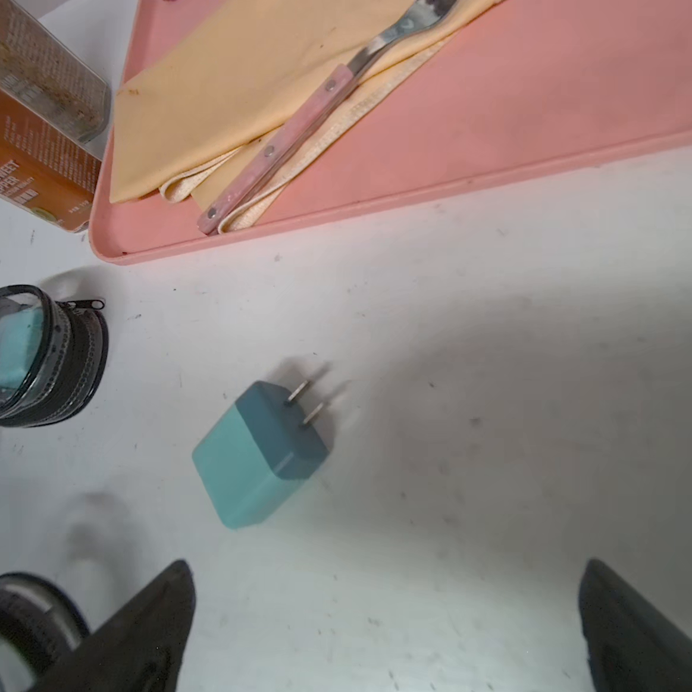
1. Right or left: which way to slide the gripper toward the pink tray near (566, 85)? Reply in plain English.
Looks like right.
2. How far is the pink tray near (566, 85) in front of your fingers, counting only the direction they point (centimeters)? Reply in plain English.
About 14.9 centimeters.
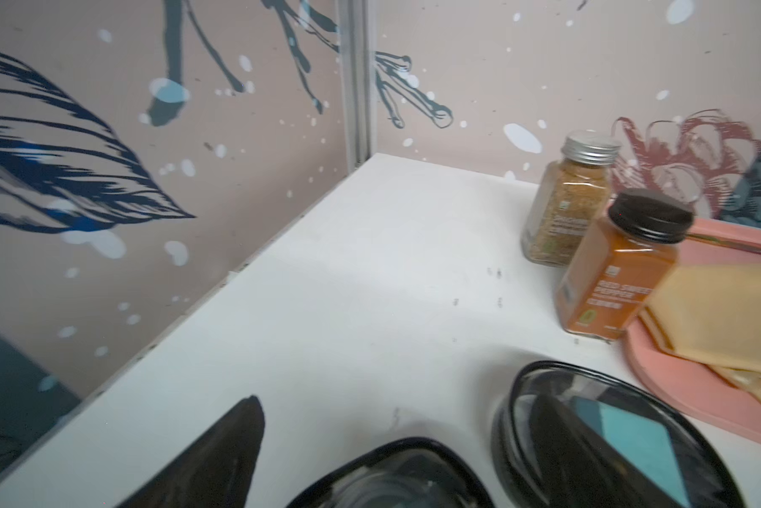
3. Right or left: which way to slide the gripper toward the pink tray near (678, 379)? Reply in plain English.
Looks like right.
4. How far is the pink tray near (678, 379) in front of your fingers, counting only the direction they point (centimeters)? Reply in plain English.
About 8.0 centimeters.
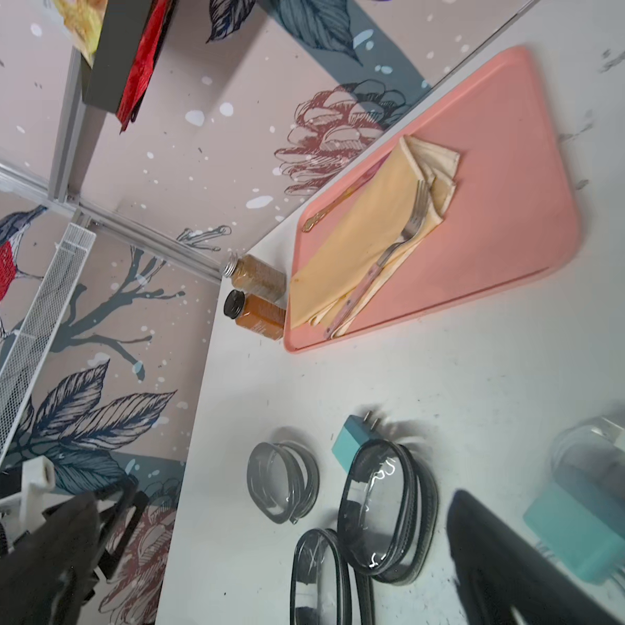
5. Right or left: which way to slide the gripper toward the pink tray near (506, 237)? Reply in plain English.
Looks like right.
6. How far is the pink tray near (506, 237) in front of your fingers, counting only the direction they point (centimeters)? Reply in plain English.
About 25.7 centimeters.
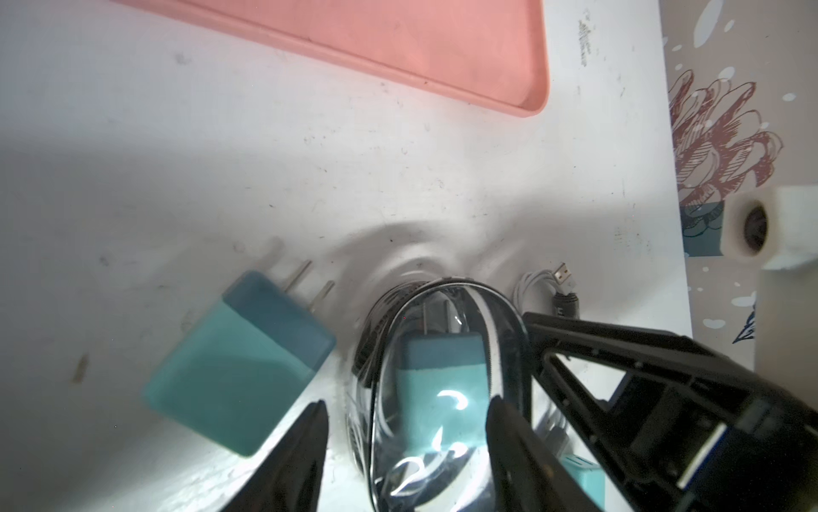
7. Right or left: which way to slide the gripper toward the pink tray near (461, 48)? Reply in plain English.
Looks like right.
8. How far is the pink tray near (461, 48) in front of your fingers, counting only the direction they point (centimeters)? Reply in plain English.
About 16.5 centimeters.
